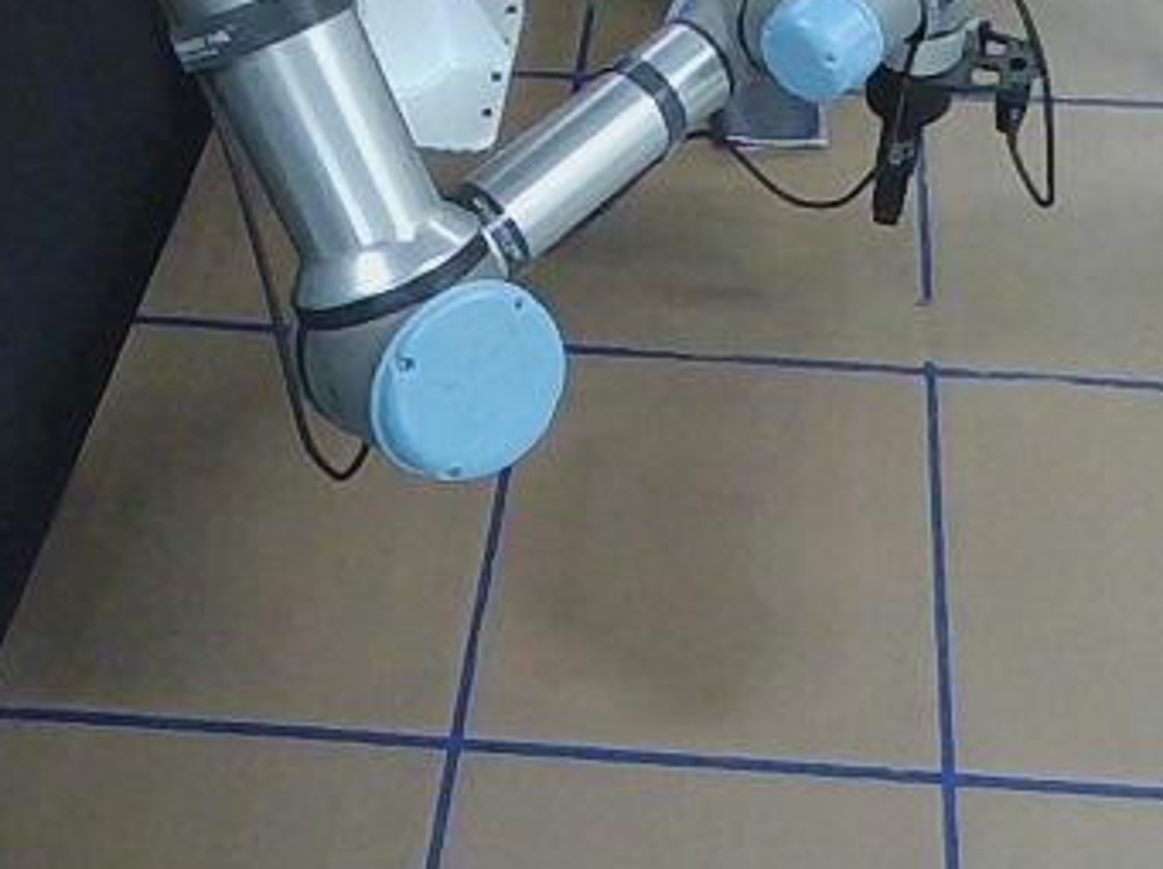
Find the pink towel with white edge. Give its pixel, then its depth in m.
(758, 110), 1.428 m
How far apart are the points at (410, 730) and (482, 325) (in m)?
0.478
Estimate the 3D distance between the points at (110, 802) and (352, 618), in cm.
23.0
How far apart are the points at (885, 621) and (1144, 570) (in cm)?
23.9
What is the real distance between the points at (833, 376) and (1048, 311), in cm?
23.7
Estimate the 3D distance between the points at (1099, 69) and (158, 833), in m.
1.265
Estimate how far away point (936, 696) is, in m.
1.046
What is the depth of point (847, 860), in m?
0.973
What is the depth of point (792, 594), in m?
1.100
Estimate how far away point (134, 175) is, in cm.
144.0
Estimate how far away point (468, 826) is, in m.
0.984
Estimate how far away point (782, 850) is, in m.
0.975
